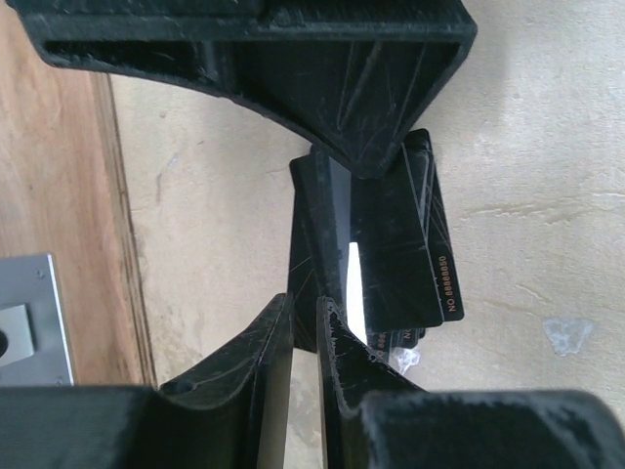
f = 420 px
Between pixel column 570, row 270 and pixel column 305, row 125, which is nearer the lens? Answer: pixel column 305, row 125
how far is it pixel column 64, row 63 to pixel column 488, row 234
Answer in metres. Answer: 0.155
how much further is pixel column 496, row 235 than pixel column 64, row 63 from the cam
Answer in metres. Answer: 0.078
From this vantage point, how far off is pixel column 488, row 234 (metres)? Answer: 0.173
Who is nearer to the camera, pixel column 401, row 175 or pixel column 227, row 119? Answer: pixel column 401, row 175
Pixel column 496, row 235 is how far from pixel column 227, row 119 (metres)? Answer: 0.145
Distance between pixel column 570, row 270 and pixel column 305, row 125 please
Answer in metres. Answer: 0.118
